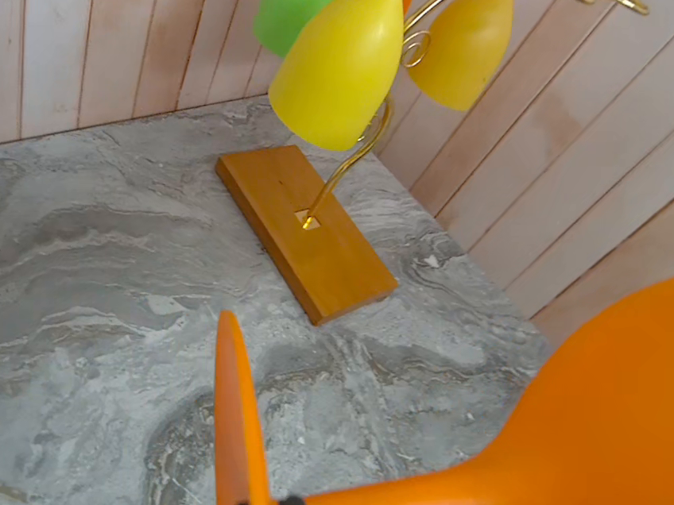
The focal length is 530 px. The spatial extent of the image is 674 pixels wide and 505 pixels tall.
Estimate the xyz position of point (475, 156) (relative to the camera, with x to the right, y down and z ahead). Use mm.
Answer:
(187, -127, 779)

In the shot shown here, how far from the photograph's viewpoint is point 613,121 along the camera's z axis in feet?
2.20

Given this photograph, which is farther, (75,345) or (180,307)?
(180,307)

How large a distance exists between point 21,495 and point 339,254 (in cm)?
36.3

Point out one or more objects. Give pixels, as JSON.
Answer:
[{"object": "wine glass rack", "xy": [305, 229]}]

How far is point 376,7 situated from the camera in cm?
36.0

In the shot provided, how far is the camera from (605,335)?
127mm

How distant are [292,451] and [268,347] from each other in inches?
3.54

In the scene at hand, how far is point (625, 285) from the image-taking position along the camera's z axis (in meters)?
0.72

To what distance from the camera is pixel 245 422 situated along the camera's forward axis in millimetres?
97

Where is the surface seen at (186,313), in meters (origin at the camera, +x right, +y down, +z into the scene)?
(-0.140, 0.052, 0.475)

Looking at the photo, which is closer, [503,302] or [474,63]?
[474,63]

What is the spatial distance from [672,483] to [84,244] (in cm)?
46.2

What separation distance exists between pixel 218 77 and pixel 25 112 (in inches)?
10.07

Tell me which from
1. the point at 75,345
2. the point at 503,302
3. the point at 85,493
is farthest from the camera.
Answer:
the point at 503,302

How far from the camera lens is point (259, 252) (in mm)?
562

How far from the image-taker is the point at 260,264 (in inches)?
21.72

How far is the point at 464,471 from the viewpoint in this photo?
0.11 metres
